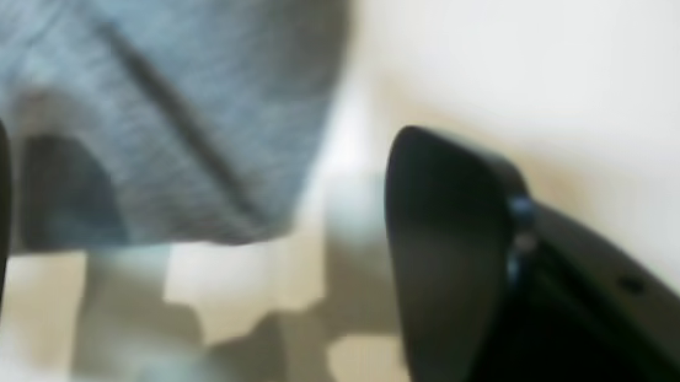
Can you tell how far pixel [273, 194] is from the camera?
About 0.164 m.
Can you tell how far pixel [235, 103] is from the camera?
About 0.158 m.
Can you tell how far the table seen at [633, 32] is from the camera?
About 0.164 m.
